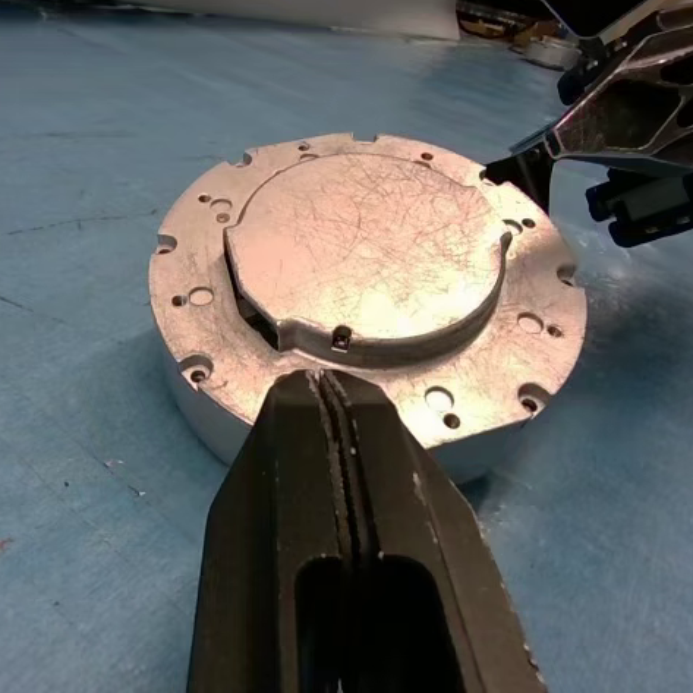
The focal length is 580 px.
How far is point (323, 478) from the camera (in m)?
0.07
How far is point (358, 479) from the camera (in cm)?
6.9
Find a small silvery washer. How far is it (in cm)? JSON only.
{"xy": [371, 260], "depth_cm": 12.8}
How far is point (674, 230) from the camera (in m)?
0.19
